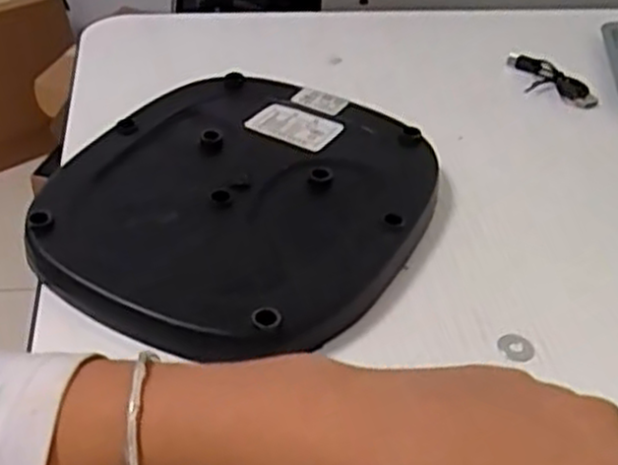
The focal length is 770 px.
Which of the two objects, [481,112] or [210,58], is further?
[210,58]

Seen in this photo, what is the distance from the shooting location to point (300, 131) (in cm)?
45.5

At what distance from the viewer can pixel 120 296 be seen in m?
0.335

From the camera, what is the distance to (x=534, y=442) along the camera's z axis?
0.701 feet

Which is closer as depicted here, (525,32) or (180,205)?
(180,205)

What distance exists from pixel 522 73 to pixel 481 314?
0.858 ft

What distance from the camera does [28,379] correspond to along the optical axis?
0.807 feet

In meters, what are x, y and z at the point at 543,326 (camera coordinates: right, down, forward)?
(0.111, 0.045, 0.374)

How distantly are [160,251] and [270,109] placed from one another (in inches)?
5.77

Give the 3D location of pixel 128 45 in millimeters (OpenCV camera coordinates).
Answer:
(-143, -147, 610)

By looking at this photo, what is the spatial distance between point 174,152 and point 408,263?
0.146 m

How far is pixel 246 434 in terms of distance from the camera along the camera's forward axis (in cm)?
21.3

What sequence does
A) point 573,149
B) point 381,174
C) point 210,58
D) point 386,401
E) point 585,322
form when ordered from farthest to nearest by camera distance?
point 210,58, point 573,149, point 381,174, point 585,322, point 386,401

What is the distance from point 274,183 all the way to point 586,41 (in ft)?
1.060

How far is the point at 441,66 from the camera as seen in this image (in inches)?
22.66

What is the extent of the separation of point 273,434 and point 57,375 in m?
0.083

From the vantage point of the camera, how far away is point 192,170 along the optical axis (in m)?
0.423

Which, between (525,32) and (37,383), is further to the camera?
(525,32)

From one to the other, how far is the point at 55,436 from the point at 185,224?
0.548ft

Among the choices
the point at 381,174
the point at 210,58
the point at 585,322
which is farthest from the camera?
the point at 210,58

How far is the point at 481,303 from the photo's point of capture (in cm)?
37.9

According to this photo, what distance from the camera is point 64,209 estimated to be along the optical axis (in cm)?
37.9

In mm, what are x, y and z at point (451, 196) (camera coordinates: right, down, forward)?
(80, -20, 448)
